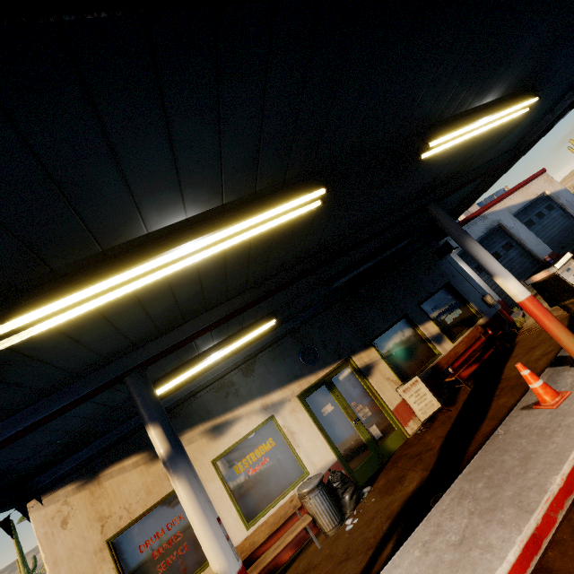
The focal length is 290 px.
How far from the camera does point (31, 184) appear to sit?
1.46m

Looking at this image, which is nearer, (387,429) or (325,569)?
(325,569)

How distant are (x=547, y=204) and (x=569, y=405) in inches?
606

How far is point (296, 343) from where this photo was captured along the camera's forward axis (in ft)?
26.8

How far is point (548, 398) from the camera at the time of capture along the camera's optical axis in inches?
179

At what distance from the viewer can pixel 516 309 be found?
36.1 ft

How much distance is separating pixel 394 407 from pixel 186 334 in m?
6.37

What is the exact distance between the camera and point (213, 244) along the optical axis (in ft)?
8.68

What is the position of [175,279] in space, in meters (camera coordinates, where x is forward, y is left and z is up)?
(2.96, 1.15, 0.08)

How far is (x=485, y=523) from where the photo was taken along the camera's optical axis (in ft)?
11.2

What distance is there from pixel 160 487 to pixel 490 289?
1276 cm

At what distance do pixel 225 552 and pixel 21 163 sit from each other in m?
3.91

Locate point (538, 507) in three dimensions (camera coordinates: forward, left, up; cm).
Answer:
(315, -276, -242)

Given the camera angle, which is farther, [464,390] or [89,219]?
[464,390]

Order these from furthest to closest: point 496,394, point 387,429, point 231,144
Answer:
point 387,429
point 496,394
point 231,144

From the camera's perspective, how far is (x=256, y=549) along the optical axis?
6020 millimetres

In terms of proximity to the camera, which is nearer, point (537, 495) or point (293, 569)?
point (537, 495)

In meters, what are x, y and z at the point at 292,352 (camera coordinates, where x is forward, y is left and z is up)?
(8.05, -0.16, -1.82)

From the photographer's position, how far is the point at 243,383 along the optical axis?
7.46m

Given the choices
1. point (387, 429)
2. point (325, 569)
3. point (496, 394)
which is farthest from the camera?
point (387, 429)

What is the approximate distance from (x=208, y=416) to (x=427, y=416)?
5613mm

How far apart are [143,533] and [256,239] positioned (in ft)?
21.9

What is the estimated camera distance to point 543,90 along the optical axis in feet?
16.6
